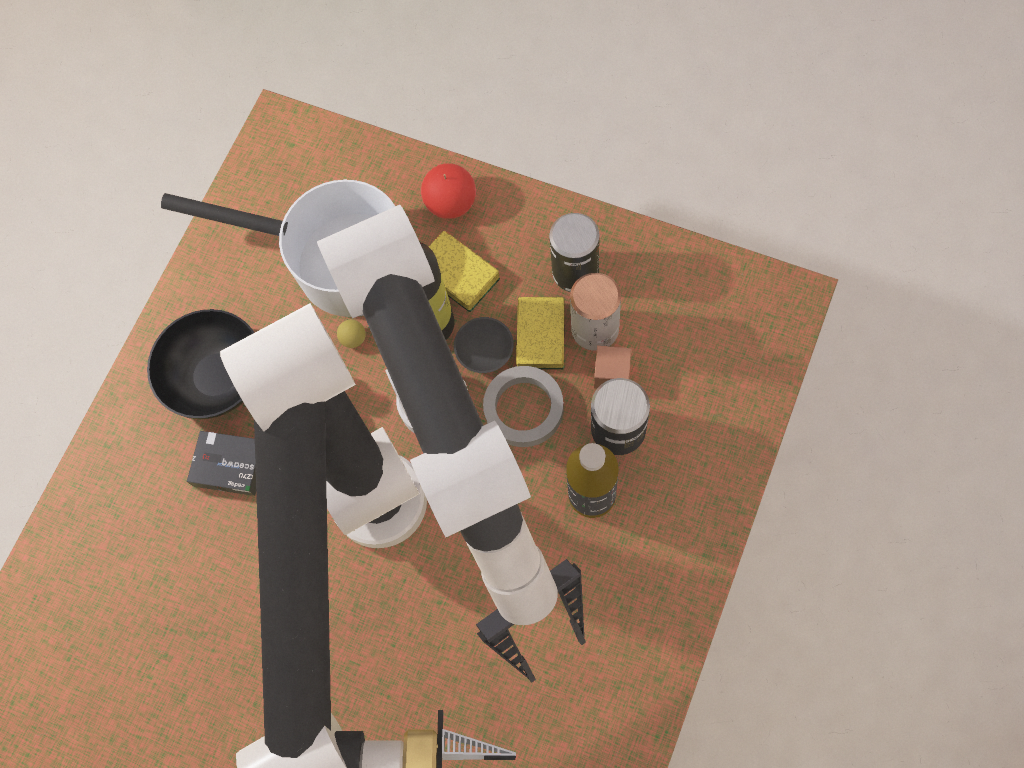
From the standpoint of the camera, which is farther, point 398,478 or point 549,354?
point 549,354

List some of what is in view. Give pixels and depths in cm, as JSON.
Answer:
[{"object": "can", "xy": [573, 249], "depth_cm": 147.6}]

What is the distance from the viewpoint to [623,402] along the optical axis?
4.645 feet

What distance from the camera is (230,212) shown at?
154.4 cm

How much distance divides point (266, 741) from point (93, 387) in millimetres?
1475

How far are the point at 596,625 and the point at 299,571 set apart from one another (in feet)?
1.430

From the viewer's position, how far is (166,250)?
2594 mm

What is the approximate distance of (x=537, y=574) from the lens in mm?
1063

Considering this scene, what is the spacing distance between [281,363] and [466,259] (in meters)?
0.521

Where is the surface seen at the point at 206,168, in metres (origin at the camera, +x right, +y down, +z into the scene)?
(-0.723, -0.510, 2.658)

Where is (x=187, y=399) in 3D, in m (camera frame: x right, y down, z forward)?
(-0.452, 0.022, 1.563)

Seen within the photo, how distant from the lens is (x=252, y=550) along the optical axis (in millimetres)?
1498

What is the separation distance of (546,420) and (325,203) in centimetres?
44.9

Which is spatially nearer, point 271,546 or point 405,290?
point 405,290

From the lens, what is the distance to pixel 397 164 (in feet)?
5.495

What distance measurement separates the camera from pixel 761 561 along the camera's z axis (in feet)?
7.458

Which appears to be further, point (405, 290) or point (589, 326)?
point (589, 326)

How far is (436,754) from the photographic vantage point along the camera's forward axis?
1.259m
